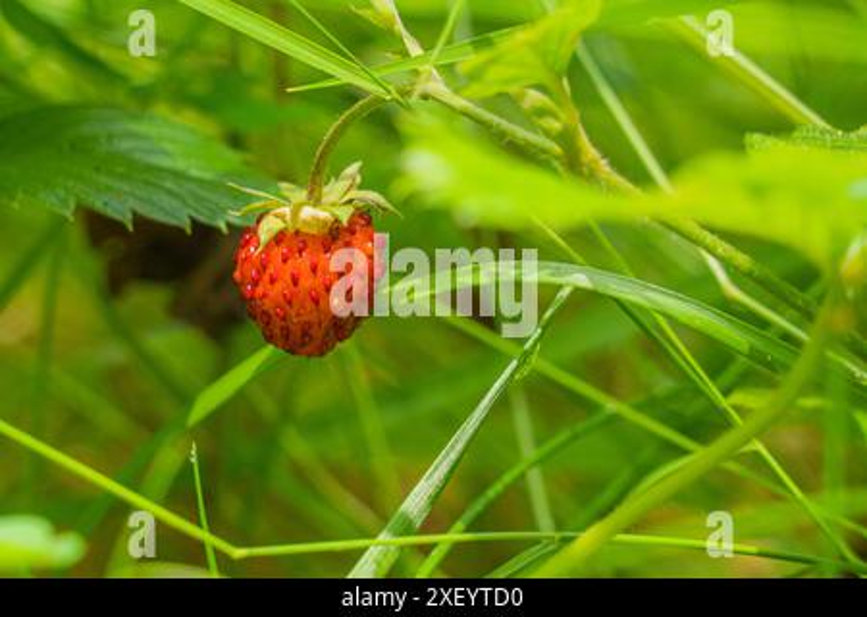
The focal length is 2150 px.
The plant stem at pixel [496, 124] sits 0.188 meters from the camera.
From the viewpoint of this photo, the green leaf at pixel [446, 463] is 0.191 meters away.
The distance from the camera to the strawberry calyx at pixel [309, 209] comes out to 0.201 meters.
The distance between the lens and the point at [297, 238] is 0.200 meters.
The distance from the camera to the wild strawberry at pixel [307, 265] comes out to 0.199 meters.
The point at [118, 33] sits 0.269 meters from the camera.
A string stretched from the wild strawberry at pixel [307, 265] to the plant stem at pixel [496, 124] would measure 0.023 meters.
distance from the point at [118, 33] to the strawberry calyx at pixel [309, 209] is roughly 0.078 meters
